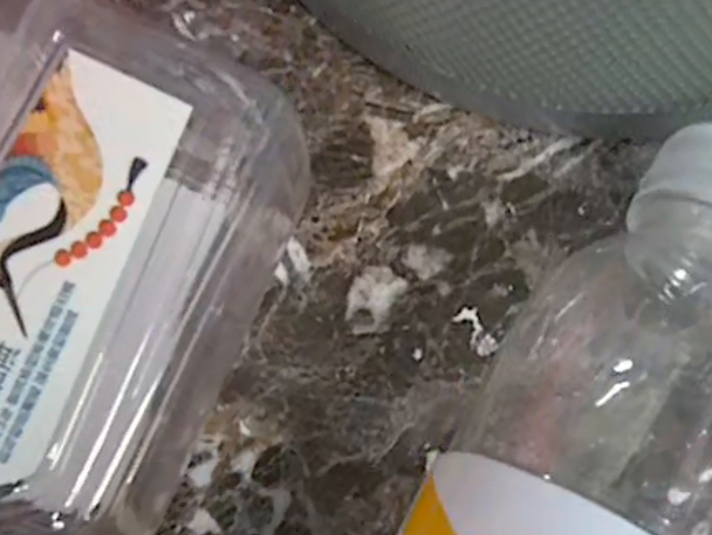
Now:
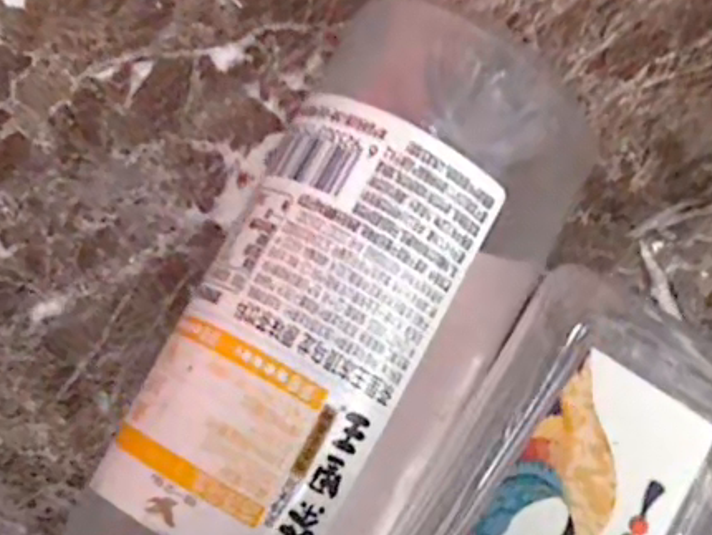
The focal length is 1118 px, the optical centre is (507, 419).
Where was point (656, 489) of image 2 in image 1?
[140, 164]
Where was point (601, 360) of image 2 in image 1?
[79, 58]
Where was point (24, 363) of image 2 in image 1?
out of view
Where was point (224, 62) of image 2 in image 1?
out of view
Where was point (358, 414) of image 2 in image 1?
out of view
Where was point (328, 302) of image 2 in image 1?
out of view
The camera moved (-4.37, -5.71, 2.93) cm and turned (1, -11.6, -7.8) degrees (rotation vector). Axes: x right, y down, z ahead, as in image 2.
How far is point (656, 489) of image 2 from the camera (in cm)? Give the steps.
Match in image 1: (140, 164)
Lens distortion: small, but non-square pixels can throw off triangulation
Depth: about 18.8 cm
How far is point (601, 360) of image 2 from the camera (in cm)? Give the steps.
Match in image 1: (79, 58)
Lens distortion: small, but non-square pixels can throw off triangulation
Depth: about 19.3 cm
